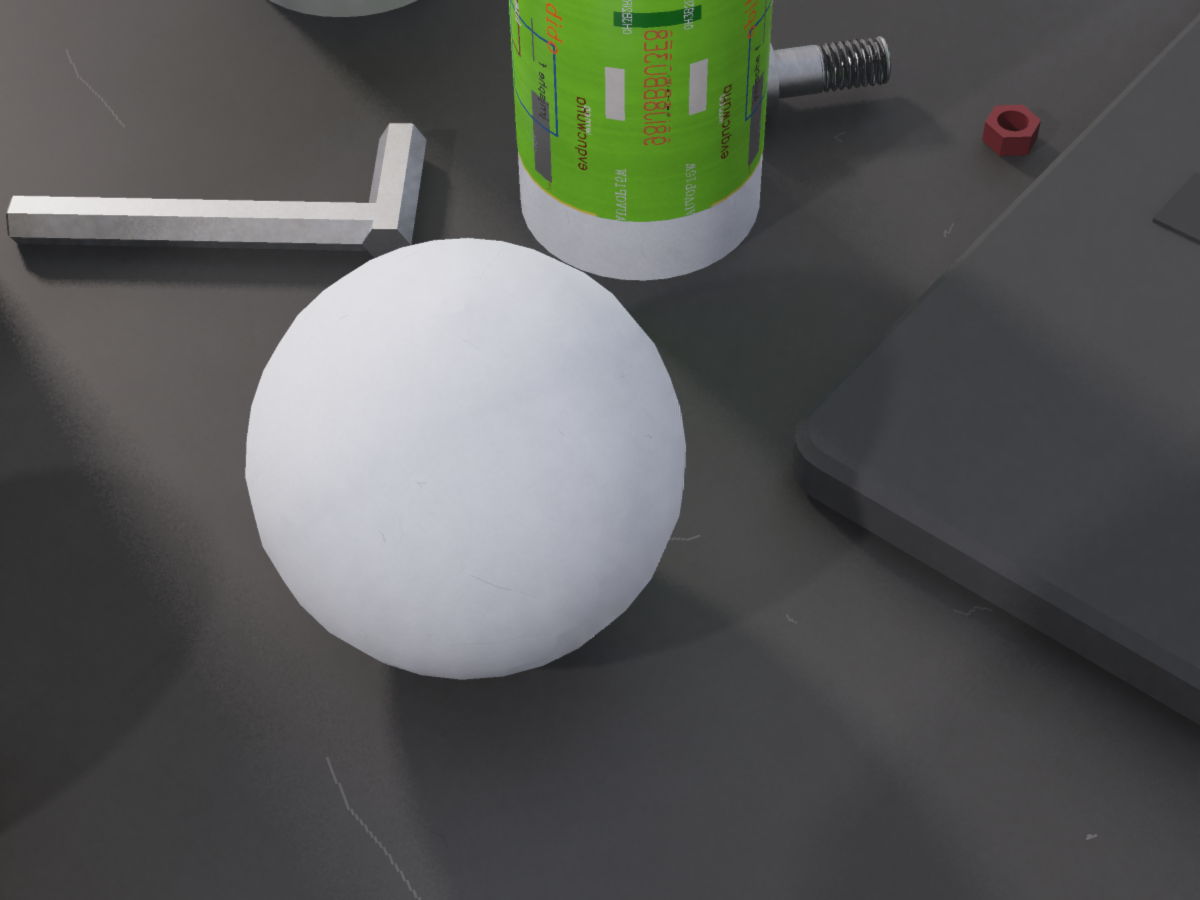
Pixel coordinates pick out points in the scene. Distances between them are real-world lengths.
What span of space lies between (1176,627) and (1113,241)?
86mm

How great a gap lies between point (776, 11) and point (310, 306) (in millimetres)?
172

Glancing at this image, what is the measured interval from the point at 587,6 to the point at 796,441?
8.0cm

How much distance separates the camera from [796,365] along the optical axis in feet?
1.21

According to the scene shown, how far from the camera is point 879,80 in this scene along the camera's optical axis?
0.41 m

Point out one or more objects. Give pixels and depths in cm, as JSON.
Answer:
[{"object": "hex key", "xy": [240, 217], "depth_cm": 38.4}]

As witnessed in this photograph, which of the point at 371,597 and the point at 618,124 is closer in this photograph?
the point at 371,597

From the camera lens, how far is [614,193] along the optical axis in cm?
36.7

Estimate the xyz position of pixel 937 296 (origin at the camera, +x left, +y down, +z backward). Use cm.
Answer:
(-6.0, -2.7, -36.3)

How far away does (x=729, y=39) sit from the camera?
0.35m

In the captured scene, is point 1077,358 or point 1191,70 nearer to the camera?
point 1077,358

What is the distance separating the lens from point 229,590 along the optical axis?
33.8 centimetres

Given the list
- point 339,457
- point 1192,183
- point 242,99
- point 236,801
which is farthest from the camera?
point 242,99

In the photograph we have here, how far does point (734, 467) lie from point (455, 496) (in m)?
0.09

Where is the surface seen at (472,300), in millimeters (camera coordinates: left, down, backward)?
(18, -21, -287)

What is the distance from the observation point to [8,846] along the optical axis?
0.31m

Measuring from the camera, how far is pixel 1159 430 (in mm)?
342

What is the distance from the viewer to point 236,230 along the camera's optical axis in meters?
0.39
